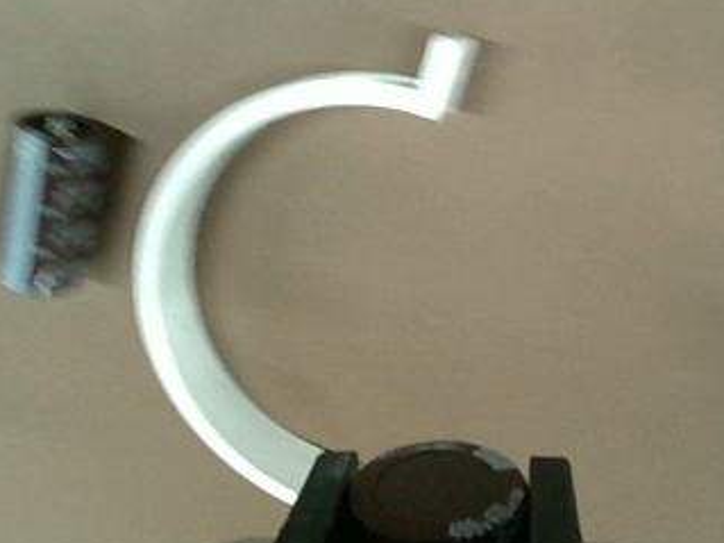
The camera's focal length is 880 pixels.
### Told to pick the object farther left in the photo, which should the robot choose: the electrolytic capacitor at <62, 153> or the white curved bracket at <257, 448>?
The electrolytic capacitor.

### Pulling the electrolytic capacitor at <62, 153> toward the side edge of the photo it's farthest from: right or left?
Right.

